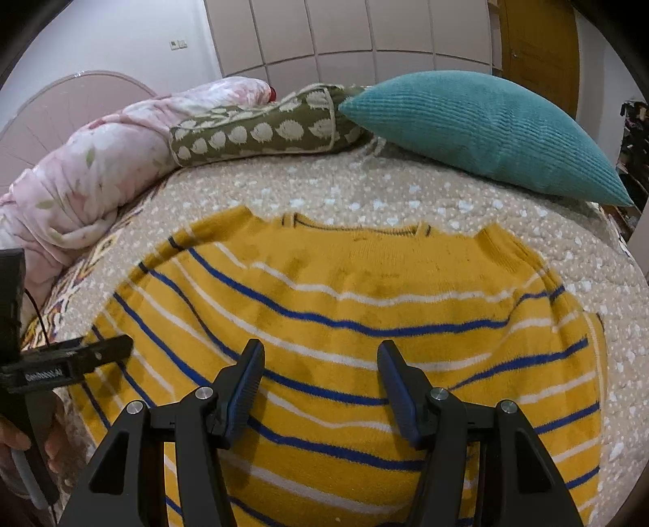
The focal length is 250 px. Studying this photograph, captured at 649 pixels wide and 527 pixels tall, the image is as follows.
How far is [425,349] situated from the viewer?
121mm

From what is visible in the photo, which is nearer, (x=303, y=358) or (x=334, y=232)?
(x=303, y=358)

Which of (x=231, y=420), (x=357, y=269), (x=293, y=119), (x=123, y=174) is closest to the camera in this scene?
(x=231, y=420)

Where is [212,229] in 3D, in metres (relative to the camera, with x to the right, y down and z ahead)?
(-0.107, -0.049, 0.228)

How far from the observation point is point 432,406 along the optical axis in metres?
0.069

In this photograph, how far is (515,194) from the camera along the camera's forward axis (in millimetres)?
221

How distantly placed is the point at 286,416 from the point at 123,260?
34.2 centimetres

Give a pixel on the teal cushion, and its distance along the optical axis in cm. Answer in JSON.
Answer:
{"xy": [487, 129], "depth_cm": 20.3}

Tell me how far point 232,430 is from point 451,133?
326 mm

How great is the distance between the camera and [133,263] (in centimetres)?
27.4

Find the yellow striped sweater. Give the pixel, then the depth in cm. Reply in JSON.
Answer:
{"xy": [349, 308], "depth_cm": 14.5}

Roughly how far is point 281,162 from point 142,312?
1.036ft

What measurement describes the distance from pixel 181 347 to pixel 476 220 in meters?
0.278

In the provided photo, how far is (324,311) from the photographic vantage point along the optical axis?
14.6 centimetres

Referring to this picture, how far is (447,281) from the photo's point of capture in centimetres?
14.4

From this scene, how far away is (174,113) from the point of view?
0.443 meters

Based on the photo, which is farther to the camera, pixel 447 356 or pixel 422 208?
pixel 422 208

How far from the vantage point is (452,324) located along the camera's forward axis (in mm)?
125

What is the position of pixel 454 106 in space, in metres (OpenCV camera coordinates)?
(0.157, -0.202, 0.208)
